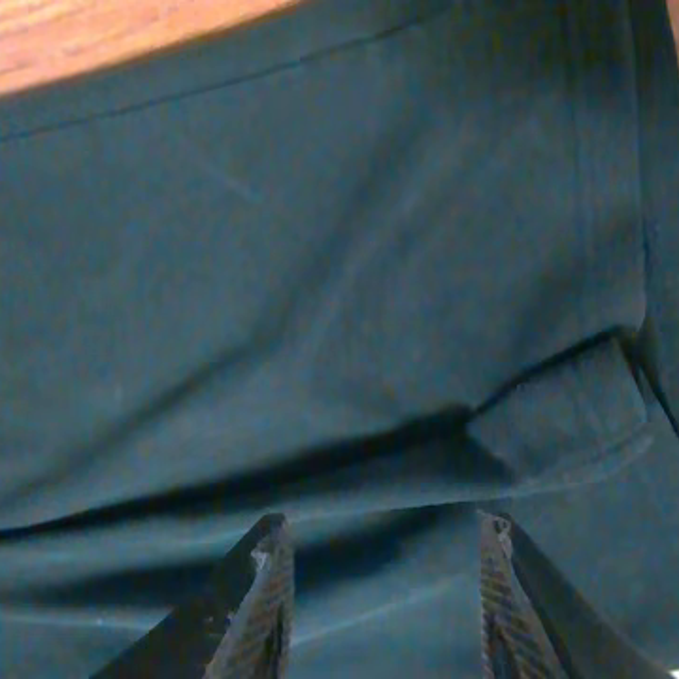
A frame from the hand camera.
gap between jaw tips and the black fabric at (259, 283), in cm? 15.5 centimeters.
